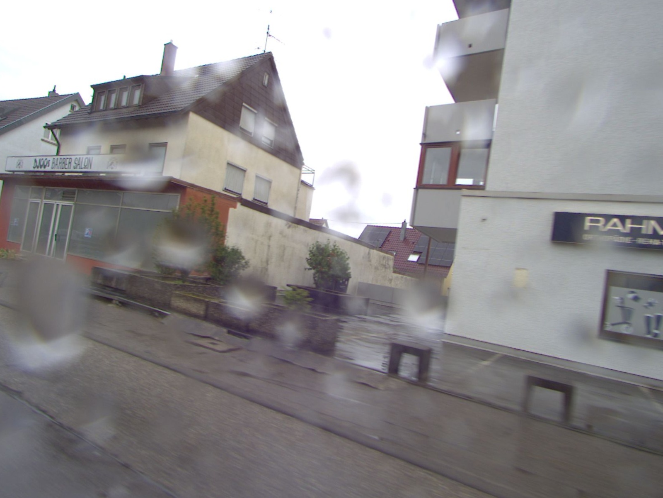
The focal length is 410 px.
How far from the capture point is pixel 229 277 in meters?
12.9

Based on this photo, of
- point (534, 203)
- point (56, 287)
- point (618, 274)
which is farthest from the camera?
point (56, 287)

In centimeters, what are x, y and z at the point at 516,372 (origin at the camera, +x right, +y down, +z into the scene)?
(404, 260, 912)

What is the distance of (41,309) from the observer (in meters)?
7.23

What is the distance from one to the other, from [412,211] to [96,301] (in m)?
9.61

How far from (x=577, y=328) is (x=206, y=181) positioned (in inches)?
529

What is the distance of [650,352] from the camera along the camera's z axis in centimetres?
817

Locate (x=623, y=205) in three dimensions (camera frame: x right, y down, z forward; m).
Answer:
(5.90, -0.84, 8.66)

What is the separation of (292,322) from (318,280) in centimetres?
913

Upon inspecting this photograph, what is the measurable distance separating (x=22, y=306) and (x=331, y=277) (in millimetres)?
10250

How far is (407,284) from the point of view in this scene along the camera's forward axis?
29.7m

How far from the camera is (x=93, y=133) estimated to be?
61.0ft

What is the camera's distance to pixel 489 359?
30.8 feet

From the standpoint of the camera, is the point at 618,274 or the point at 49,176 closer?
the point at 618,274

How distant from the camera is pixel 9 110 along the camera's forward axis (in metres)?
27.3

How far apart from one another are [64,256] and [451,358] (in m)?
14.0

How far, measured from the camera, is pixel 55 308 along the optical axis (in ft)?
24.7

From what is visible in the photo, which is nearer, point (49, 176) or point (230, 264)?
point (230, 264)

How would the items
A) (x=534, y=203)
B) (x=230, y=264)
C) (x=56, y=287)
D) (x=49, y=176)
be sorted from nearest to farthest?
1. (x=534, y=203)
2. (x=56, y=287)
3. (x=230, y=264)
4. (x=49, y=176)

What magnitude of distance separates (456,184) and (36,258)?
15.0 meters

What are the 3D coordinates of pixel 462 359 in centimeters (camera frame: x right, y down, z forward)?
(307, 250, 973)

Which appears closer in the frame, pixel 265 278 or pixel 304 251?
pixel 265 278

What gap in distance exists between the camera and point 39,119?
26.0 m
